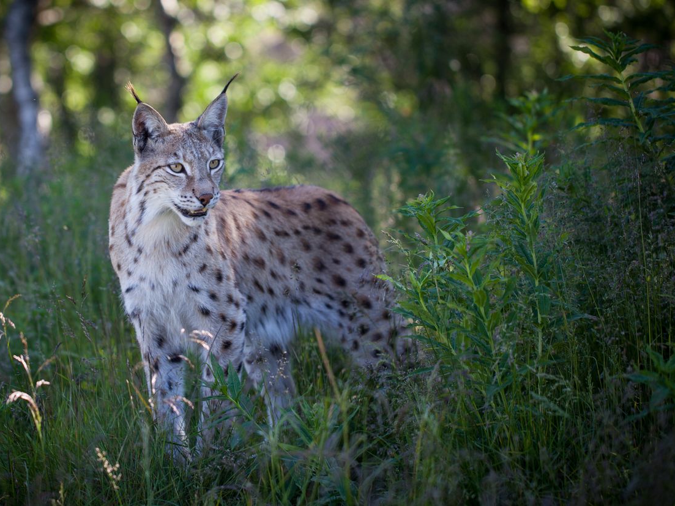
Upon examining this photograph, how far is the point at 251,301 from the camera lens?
210 inches

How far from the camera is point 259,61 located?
1878cm

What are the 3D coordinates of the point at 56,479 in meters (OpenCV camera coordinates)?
(-1.53, 1.24, 3.87)

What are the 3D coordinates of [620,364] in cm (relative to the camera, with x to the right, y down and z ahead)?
(160, 63, 413)

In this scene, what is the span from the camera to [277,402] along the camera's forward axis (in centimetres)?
490

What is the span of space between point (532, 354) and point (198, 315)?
2.14m

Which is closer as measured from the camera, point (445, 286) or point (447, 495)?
point (447, 495)

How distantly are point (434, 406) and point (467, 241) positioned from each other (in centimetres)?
91

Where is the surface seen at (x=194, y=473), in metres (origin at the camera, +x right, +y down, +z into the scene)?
(-0.79, 1.21, 3.93)

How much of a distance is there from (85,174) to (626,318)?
19.2 ft

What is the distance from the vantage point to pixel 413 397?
405 cm

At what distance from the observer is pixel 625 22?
11.0m

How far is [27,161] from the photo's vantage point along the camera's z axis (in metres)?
8.72

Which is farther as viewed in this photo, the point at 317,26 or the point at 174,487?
the point at 317,26

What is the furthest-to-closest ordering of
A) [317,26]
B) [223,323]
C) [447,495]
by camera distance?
[317,26], [223,323], [447,495]

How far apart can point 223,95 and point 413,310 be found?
2305 millimetres

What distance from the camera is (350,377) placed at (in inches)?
194

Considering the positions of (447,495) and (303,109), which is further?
(303,109)

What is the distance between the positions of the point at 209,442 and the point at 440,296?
154 centimetres

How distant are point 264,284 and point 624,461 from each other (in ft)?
9.18

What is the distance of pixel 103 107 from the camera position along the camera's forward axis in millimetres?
17818

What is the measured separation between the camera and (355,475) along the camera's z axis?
4019mm

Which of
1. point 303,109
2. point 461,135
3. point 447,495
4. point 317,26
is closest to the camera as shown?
point 447,495
